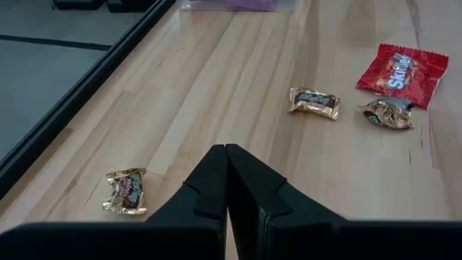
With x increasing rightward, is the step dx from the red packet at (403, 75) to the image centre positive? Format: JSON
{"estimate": "no"}

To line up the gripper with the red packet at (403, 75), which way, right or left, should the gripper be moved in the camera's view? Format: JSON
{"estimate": "right"}

